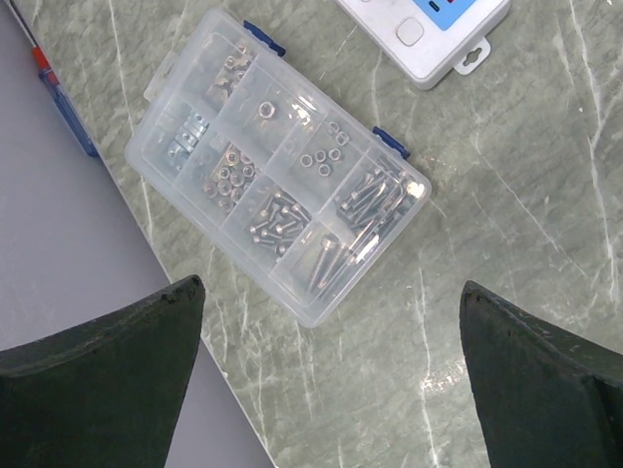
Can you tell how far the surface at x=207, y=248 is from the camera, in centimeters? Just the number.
38.4
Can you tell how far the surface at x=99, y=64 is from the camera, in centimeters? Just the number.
39.9
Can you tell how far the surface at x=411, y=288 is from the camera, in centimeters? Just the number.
32.3
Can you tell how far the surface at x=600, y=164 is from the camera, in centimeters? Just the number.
26.9
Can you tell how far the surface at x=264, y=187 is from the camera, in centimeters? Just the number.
31.2
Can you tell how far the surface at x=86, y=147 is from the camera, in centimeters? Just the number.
44.0
